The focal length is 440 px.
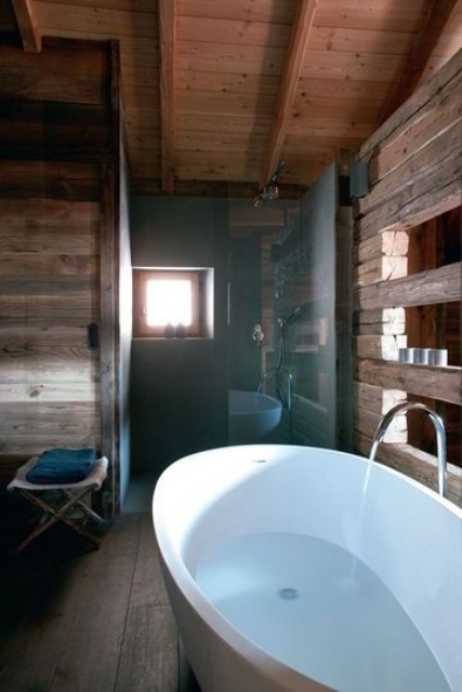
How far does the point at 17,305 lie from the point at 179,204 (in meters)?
1.68

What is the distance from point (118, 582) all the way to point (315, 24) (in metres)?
3.36

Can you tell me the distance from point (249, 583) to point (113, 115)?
108 inches

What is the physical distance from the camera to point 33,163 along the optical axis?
9.02ft

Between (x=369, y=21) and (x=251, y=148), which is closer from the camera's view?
(x=369, y=21)

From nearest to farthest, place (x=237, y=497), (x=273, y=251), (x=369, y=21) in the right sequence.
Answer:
(x=237, y=497) < (x=369, y=21) < (x=273, y=251)

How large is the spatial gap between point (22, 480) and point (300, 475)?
4.78 feet

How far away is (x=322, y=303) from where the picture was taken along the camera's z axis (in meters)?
3.08

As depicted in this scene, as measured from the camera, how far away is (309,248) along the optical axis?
129 inches

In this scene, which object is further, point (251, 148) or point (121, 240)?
point (251, 148)

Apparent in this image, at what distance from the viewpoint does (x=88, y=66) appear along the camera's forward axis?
2.79 m

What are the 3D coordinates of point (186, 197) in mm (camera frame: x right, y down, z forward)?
(-384, -1288, 3828)

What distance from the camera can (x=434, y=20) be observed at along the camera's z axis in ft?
8.80

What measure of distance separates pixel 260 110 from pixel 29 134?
5.38 feet

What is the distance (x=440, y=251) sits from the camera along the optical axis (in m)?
3.62

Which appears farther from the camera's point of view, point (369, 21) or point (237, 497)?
point (369, 21)

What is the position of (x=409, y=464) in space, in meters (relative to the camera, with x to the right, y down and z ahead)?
(0.90, 0.60, 2.24)

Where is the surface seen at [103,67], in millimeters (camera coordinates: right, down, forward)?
(-806, -1759, 2791)

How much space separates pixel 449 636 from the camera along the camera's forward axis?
1.43m

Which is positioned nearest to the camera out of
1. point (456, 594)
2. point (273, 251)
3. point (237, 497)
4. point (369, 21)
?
point (456, 594)

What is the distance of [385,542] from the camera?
6.18 ft

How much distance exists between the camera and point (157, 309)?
12.8 feet

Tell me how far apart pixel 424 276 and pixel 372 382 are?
742mm
